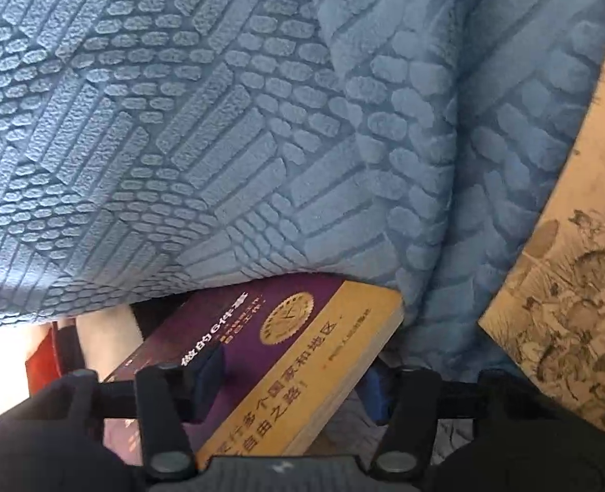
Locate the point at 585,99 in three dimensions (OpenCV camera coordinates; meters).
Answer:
(0.060, -0.032, 0.062)

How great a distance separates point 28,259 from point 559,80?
0.863 feet

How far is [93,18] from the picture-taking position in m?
0.135

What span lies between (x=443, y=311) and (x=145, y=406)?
0.093 metres

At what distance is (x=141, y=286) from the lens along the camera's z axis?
242 mm

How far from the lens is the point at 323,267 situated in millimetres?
170

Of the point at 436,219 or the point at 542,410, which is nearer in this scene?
the point at 542,410

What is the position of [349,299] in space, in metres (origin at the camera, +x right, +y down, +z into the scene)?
(0.018, 0.021, 0.150)

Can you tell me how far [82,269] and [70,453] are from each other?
0.640 ft

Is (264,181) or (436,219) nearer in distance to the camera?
(436,219)

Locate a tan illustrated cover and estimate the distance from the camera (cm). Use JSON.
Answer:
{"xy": [600, 301], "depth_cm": 6.7}

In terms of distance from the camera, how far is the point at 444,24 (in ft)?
0.284

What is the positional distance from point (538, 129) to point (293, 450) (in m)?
0.112

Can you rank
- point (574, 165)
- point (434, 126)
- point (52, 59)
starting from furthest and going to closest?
point (52, 59)
point (434, 126)
point (574, 165)

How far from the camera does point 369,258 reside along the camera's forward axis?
144mm

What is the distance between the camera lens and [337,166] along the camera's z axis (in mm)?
151

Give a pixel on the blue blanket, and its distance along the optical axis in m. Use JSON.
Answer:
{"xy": [122, 117], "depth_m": 0.172}

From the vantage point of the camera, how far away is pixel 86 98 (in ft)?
0.517

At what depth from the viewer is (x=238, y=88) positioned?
169 millimetres
